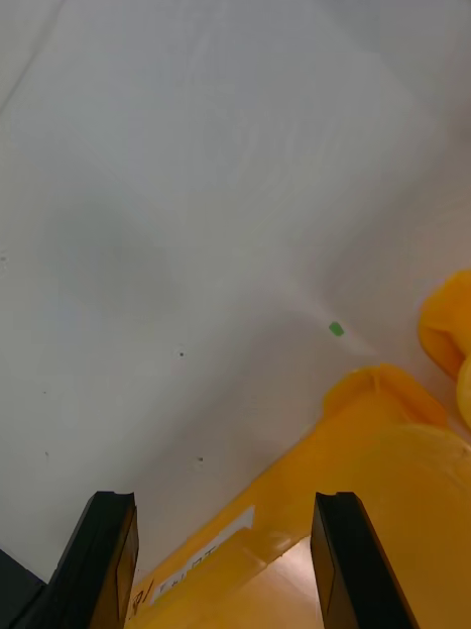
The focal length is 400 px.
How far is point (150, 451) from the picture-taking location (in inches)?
9.11

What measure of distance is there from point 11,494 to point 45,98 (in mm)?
245

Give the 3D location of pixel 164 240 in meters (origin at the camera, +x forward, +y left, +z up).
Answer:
(0.194, 0.035, 0.036)

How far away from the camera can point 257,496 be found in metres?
0.21

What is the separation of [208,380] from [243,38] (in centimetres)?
15.9

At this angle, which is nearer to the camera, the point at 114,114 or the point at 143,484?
the point at 114,114

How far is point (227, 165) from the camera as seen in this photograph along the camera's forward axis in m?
0.18

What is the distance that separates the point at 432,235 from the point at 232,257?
0.300 feet

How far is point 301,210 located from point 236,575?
0.16 m

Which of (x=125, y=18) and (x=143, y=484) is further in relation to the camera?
(x=143, y=484)

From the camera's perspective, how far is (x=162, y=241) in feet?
0.64

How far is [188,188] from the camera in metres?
0.18

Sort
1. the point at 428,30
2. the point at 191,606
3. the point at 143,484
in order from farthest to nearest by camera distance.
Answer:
the point at 143,484 > the point at 191,606 > the point at 428,30

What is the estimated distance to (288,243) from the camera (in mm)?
187

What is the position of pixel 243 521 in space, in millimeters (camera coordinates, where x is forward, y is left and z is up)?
(195, -4, -102)

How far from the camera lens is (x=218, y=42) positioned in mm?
165

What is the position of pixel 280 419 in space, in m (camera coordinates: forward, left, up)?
(0.217, -0.025, -0.057)

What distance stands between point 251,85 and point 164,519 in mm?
247

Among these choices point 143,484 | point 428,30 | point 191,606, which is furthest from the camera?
point 143,484

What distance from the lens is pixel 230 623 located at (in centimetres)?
27.2

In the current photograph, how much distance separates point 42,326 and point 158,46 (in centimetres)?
15.1

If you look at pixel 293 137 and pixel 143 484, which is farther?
pixel 143 484

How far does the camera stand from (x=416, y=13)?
15.7 cm
